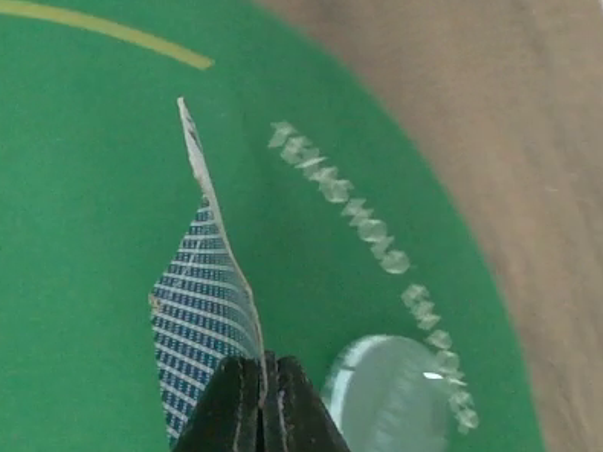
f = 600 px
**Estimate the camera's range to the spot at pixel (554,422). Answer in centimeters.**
Estimated at 31.8cm.

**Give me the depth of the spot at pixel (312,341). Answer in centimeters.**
Roughly 23.5cm.

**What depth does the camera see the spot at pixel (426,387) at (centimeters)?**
Estimated at 25.5cm.

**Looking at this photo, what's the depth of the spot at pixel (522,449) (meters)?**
0.299m, roughly.

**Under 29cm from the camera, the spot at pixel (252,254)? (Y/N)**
Y

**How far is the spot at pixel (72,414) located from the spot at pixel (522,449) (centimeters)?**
Roughly 21.5cm.

